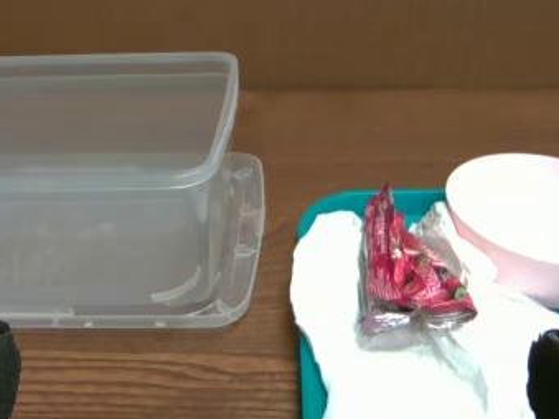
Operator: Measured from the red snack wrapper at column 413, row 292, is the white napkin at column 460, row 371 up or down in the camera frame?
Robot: down
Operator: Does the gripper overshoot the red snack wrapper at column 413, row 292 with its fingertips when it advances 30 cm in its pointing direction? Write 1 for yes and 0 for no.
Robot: 1
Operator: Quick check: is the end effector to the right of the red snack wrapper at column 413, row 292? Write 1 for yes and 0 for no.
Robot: 0
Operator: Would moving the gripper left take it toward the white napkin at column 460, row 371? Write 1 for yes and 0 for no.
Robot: 0
